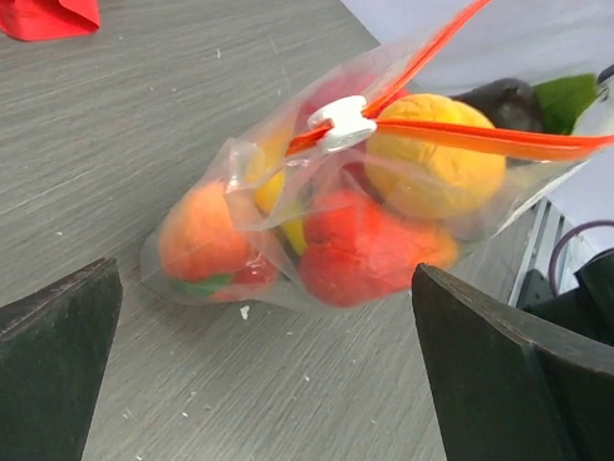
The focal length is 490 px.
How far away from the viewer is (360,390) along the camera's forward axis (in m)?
0.369

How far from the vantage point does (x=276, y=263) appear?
24.0cm

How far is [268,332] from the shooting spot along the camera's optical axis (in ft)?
1.133

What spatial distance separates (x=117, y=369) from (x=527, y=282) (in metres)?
0.489

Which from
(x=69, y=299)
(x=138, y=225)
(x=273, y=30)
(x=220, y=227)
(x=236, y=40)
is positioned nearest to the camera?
(x=69, y=299)

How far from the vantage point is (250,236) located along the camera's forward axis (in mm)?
237

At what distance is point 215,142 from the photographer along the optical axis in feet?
1.352

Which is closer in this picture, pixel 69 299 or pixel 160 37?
pixel 69 299

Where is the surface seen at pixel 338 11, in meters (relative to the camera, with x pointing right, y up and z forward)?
(0.045, 0.315, 0.701)

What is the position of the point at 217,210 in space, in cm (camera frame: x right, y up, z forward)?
(-4.5, 1.0, 24.6)

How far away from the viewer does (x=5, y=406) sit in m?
0.081

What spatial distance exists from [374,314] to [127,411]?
221mm

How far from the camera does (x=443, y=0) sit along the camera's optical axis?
713 millimetres

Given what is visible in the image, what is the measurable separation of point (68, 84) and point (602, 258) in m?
0.483

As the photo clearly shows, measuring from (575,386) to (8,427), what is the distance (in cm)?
9.1

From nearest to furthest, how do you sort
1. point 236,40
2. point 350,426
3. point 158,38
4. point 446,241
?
point 446,241
point 350,426
point 158,38
point 236,40

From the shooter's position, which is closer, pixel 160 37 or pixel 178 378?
pixel 178 378

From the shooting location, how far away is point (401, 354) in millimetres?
414

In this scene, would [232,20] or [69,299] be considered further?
[232,20]

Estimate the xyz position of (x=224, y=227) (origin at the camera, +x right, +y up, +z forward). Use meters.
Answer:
(-0.042, 0.001, 0.244)

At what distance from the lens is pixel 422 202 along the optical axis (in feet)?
0.658

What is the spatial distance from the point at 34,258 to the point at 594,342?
0.906 feet

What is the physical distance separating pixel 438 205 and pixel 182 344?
18.4 centimetres
